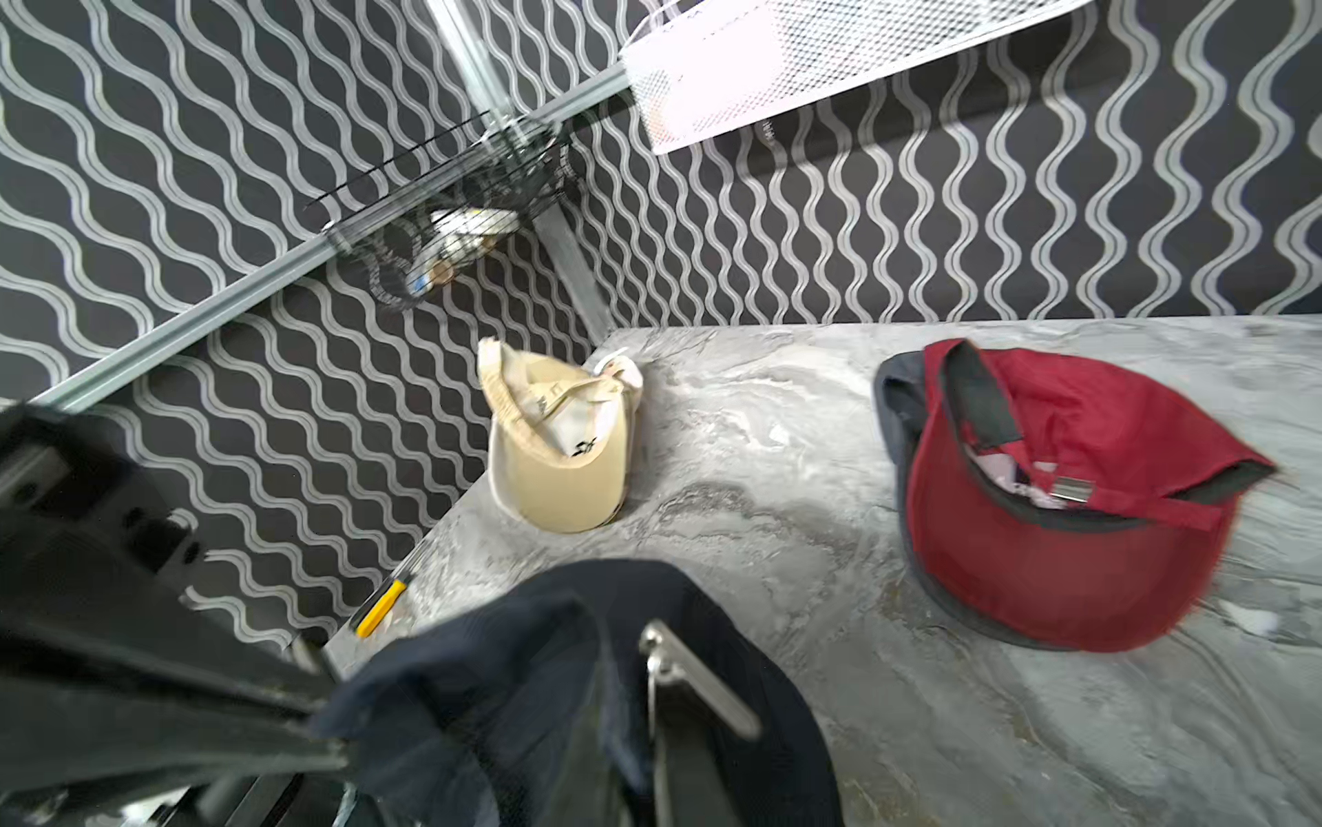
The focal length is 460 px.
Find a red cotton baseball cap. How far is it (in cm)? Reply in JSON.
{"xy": [1076, 549], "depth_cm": 33.1}
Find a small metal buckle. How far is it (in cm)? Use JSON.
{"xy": [1071, 489], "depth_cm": 35.5}
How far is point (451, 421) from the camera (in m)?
0.825
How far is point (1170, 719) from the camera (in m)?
0.274
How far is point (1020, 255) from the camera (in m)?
0.529
